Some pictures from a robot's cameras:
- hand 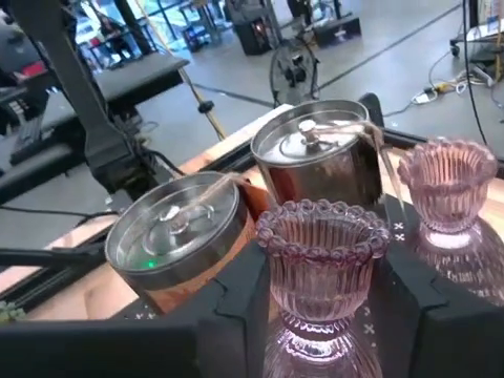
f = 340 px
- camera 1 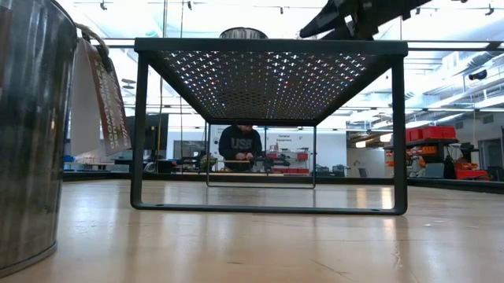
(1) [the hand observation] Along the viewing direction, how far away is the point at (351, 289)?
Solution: 0.09 metres
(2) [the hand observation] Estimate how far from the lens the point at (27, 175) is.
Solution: 0.99 metres
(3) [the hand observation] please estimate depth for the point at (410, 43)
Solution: 3.37 metres
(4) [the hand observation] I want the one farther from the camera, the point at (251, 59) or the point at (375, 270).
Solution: the point at (251, 59)
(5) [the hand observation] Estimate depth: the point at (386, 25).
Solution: 4.13 metres
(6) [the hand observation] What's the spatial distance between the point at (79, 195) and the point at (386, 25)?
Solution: 3.94 metres
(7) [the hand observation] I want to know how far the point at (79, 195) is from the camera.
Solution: 2.64 metres
